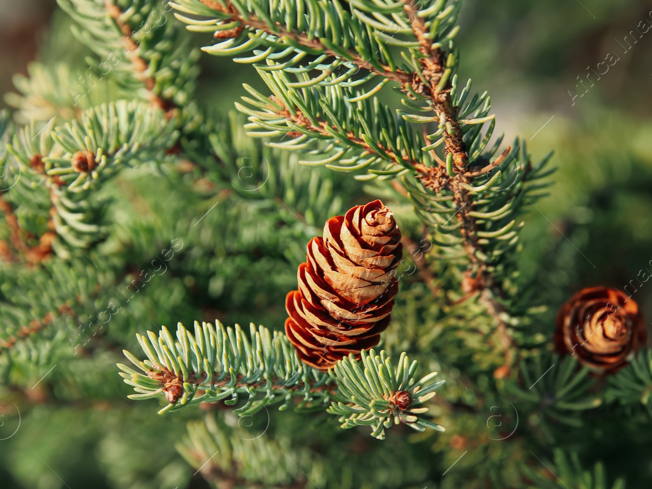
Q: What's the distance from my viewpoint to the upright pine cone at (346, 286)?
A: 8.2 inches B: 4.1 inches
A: A
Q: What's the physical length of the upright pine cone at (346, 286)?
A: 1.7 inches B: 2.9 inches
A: A
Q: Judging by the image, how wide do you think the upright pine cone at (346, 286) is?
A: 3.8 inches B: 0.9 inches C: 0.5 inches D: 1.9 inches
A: B
